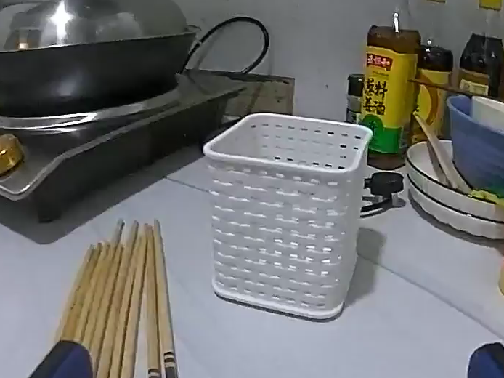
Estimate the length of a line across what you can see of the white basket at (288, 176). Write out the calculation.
Physical size ~ 15.2 cm
Opposite edges: (268, 308), (290, 116)
Size in the image = sqrt((290 - 268)**2 + (308 - 116)**2) = 193 px
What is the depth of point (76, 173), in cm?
41.7
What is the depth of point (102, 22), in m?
0.438
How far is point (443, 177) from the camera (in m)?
0.469
